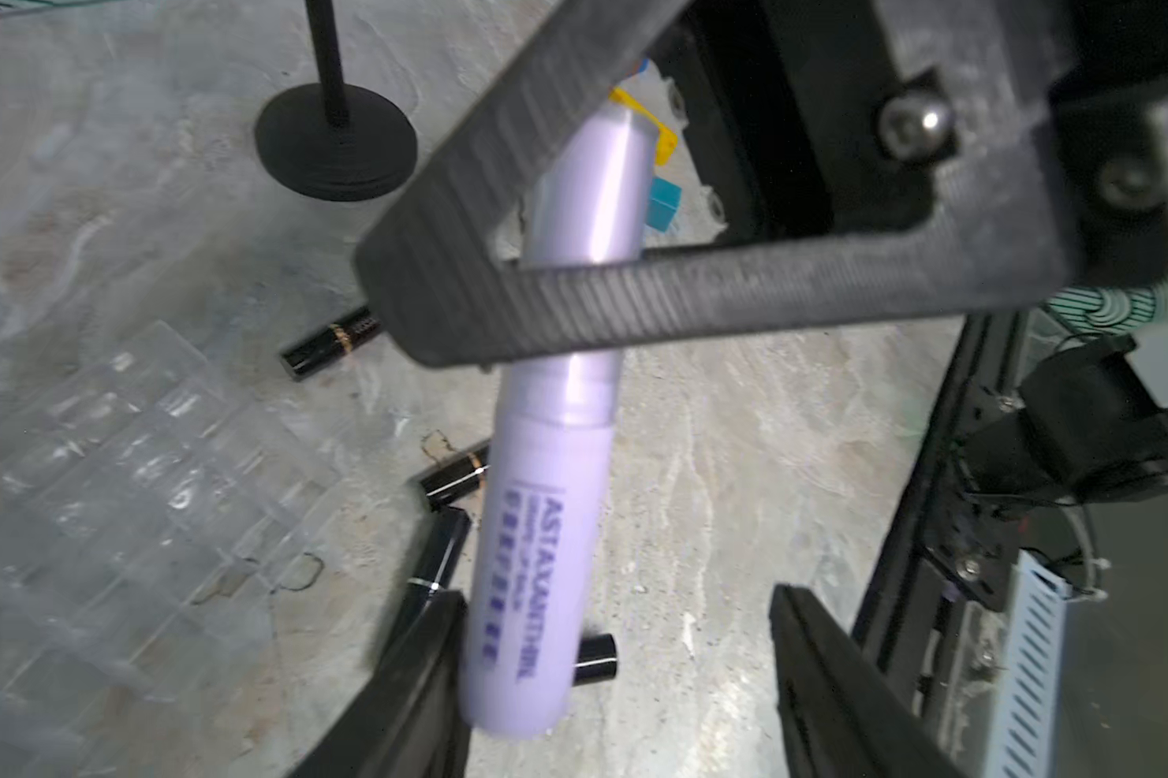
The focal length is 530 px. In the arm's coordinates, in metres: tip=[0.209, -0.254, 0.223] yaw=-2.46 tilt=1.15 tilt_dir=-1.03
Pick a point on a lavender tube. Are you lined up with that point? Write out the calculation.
Lavender tube: at (531, 569)
Where the gripper would land if lowered straight down: (494, 706)
Error right in the picture ≈ -0.021 m (measured in the arm's xy plane; from this camera angle, the point appears right of the landing spot)
Error up in the picture ≈ 0.000 m
Picture right, in the arm's axes = (cos(yaw), sin(yaw)) = (cos(-2.46), sin(-2.46)) = (-0.777, -0.630)
Picture up, in the arm's axes = (-sin(yaw), cos(yaw)) = (0.630, -0.777)
Move = error right × picture right + error up × picture up = -0.021 × (-0.777, -0.630) + 0.000 × (0.630, -0.777) = (0.016, 0.013) m
New position = tip + move = (0.209, -0.254) + (0.016, 0.013) = (0.225, -0.241) m
Distance to move = √(0.016² + 0.013²) = 0.021 m
Lined up (within 0.02 m)? 0.021 ≥ 0.02, so no
